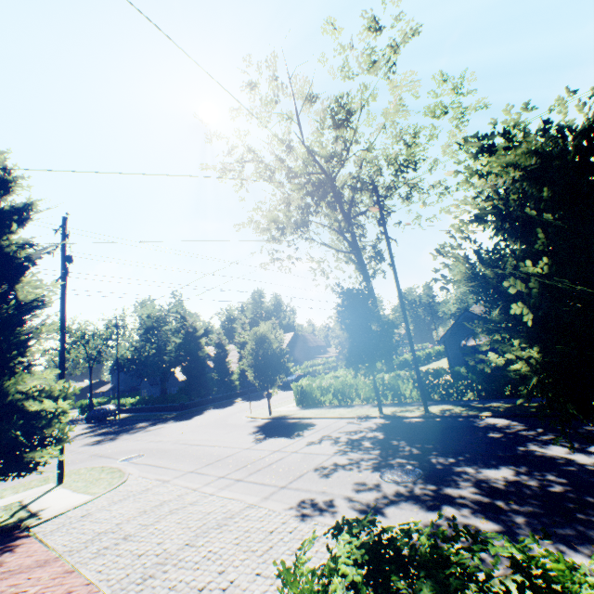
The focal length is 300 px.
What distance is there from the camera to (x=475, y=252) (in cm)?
448

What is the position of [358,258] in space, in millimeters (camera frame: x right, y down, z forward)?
(4647, -2900, 22359)

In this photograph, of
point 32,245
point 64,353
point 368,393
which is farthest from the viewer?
point 368,393

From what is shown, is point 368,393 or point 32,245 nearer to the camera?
point 32,245

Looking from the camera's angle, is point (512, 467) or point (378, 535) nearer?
point (378, 535)

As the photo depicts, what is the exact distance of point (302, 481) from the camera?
8.59 m

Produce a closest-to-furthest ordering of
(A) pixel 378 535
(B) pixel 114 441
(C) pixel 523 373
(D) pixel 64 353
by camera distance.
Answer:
(A) pixel 378 535 → (C) pixel 523 373 → (D) pixel 64 353 → (B) pixel 114 441

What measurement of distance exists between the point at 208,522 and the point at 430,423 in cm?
959

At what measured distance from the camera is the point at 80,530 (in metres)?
7.64

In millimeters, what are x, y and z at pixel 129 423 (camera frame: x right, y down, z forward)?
(-16137, 12204, 28609)

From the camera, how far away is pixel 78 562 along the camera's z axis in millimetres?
6215

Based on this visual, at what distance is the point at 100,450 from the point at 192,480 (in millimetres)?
11430

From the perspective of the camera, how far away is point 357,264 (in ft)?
77.9

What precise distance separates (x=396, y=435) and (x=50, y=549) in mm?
10777

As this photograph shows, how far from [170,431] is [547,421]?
68.7ft

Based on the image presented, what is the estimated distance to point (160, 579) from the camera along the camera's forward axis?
5258 mm

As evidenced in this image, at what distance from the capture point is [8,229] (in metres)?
9.47

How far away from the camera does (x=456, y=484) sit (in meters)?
6.99

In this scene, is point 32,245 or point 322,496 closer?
point 322,496

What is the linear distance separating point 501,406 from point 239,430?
1339cm

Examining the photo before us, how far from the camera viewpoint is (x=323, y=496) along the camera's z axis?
7.46m

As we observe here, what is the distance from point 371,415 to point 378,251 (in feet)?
49.8

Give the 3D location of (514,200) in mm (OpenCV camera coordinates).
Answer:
(3338, -1487, 4555)
